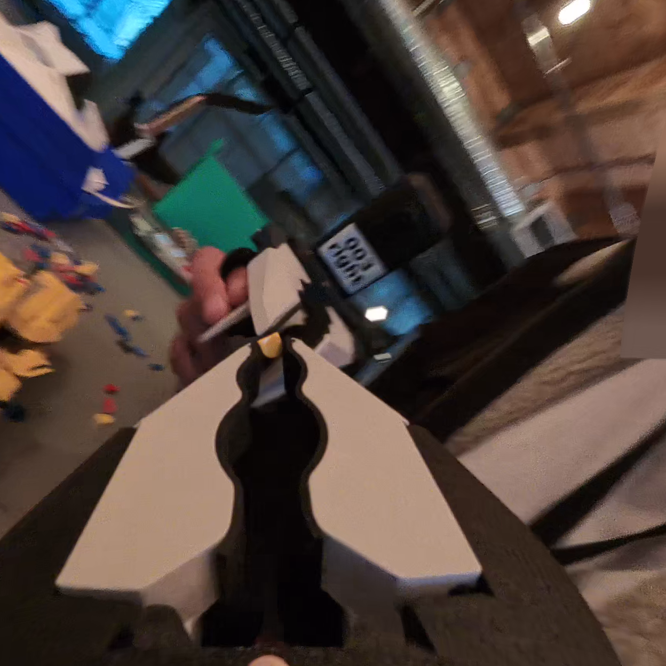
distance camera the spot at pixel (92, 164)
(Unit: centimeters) The depth is 44.1 cm.
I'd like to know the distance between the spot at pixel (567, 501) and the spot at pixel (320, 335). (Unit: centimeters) That's roughly 16.6 cm.
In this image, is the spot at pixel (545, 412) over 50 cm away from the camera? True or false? false
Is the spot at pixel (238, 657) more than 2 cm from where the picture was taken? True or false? true
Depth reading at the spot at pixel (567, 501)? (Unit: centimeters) 23.6 cm from the camera.
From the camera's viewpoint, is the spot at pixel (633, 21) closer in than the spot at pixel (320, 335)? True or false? false
